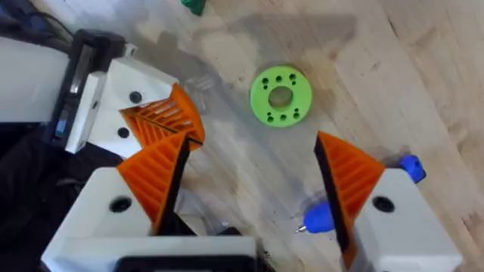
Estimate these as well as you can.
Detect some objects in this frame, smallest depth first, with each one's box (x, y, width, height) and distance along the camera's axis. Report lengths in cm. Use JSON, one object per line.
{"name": "green plastic ring", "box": [250, 66, 62, 62], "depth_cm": 39.5}
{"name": "blue screwdriver", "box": [294, 201, 40, 32], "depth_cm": 45.6}

